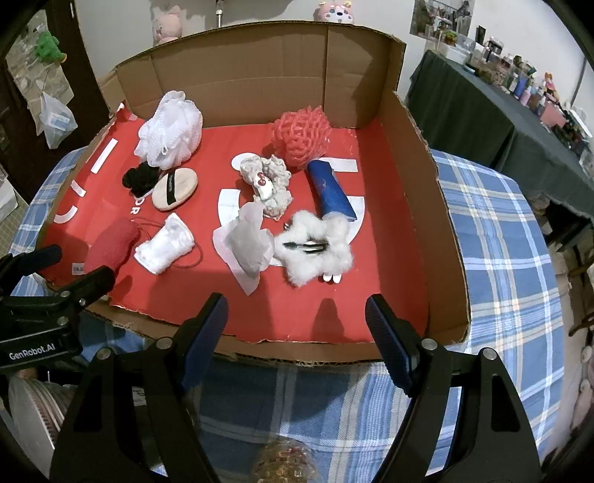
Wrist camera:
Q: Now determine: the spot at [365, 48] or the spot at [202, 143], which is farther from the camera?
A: the spot at [202, 143]
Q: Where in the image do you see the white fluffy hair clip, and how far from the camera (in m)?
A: [317, 249], 0.169m
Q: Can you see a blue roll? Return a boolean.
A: true
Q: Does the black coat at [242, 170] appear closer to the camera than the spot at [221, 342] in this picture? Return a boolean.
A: not visible
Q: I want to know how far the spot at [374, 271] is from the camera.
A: ~0.172m
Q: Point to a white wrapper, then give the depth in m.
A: [247, 242], 0.161m
